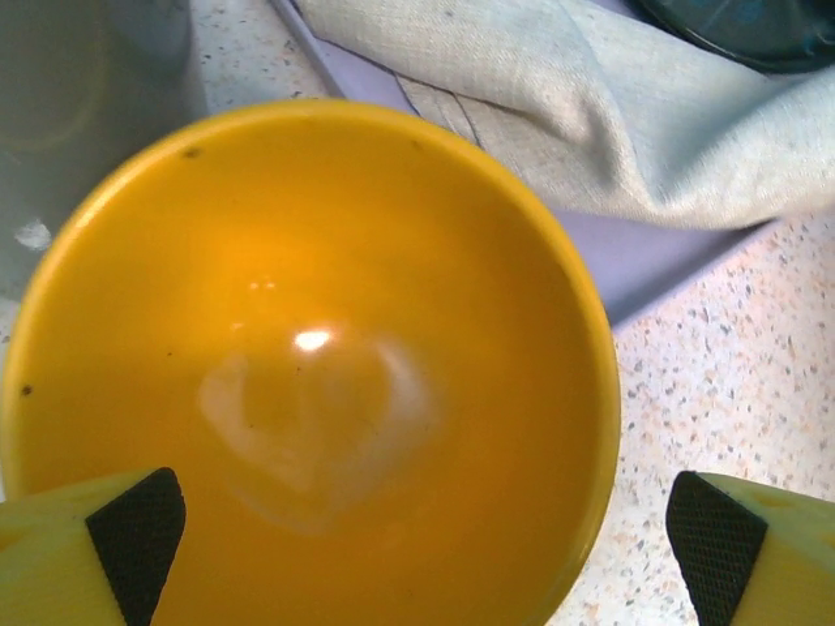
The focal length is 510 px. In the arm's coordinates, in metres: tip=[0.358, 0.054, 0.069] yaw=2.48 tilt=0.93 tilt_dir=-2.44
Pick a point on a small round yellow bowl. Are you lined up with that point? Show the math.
Small round yellow bowl: at (315, 309)
Spot straight below the gripper: (378, 512)
Offset right in the picture ≈ -0.022 m
Offset up in the picture ≈ 0.055 m
Picture right, in the arm's axes = (cos(yaw), sin(yaw)) = (cos(2.48), sin(2.48)) = (-0.789, 0.614)
Picture up, in the arm's axes = (-sin(yaw), cos(yaw)) = (-0.614, -0.789)
Move = offset right × picture right + offset up × picture up = -0.022 × (-0.789, 0.614) + 0.055 × (-0.614, -0.789) = (-0.016, -0.057) m
Target = tip + move = (0.358, 0.054) + (-0.016, -0.057) = (0.342, -0.003) m
Distance to move = √((-0.016)² + (-0.057)²) = 0.059 m
Lined up (within 0.02 m)? 0.059 ≥ 0.02, so no
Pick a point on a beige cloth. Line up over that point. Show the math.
Beige cloth: at (621, 120)
Spot straight below the gripper: (378, 512)
Offset right in the picture ≈ 0.071 m
Offset up in the picture ≈ 0.121 m
Picture right, in the arm's axes = (cos(yaw), sin(yaw)) = (cos(2.48), sin(2.48)) = (-0.789, 0.614)
Picture up, in the arm's axes = (-sin(yaw), cos(yaw)) = (-0.614, -0.789)
Move = offset right × picture right + offset up × picture up = 0.071 × (-0.789, 0.614) + 0.121 × (-0.614, -0.789) = (-0.130, -0.052) m
Target = tip + move = (0.358, 0.054) + (-0.130, -0.052) = (0.228, 0.002) m
Distance to move = √((-0.130)² + (-0.052)²) = 0.140 m
Lined up already (within 0.02 m)? 0.140 ≥ 0.02, so no
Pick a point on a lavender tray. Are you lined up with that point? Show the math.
Lavender tray: at (645, 261)
Spot straight below the gripper: (378, 512)
Offset right in the picture ≈ 0.100 m
Offset up in the picture ≈ 0.092 m
Picture right, in the arm's axes = (cos(yaw), sin(yaw)) = (cos(2.48), sin(2.48)) = (-0.789, 0.614)
Picture up, in the arm's axes = (-sin(yaw), cos(yaw)) = (-0.614, -0.789)
Move = offset right × picture right + offset up × picture up = 0.100 × (-0.789, 0.614) + 0.092 × (-0.614, -0.789) = (-0.135, -0.011) m
Target = tip + move = (0.358, 0.054) + (-0.135, -0.011) = (0.223, 0.043) m
Distance to move = √((-0.135)² + (-0.011)²) = 0.135 m
Lined up (within 0.02 m)? 0.135 ≥ 0.02, so no
